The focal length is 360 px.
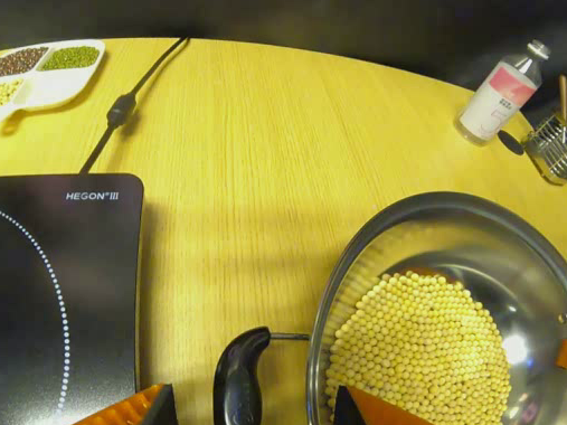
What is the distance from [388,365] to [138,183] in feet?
0.698

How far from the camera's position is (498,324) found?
9.77 inches

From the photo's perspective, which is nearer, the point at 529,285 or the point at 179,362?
the point at 179,362

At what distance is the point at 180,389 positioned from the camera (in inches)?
7.21

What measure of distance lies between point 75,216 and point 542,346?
36.7 centimetres

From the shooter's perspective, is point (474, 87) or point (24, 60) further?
point (474, 87)

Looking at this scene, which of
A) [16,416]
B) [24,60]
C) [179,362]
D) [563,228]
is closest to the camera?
[16,416]

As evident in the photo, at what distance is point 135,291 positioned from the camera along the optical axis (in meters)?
0.169

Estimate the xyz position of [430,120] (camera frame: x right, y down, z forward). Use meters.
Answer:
(0.190, -0.139, 0.424)

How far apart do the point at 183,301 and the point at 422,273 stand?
17.8 cm

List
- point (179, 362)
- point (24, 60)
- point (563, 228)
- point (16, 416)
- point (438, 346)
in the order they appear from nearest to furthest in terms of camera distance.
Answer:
point (16, 416) → point (179, 362) → point (438, 346) → point (24, 60) → point (563, 228)

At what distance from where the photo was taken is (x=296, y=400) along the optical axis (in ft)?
0.646

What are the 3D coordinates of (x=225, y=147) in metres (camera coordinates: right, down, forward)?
(-0.050, -0.066, 0.308)

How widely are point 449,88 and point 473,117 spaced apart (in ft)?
0.439

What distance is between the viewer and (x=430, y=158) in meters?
0.375

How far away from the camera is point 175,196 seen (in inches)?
10.44

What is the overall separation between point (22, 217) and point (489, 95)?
1.580 feet

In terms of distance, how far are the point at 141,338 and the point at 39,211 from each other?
11.0cm

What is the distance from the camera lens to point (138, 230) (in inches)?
7.50

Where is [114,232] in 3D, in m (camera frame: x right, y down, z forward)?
(-0.095, 0.011, 0.186)

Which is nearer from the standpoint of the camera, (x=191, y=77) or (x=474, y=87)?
(x=191, y=77)

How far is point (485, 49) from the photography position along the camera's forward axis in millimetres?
441

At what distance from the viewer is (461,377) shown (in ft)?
0.716
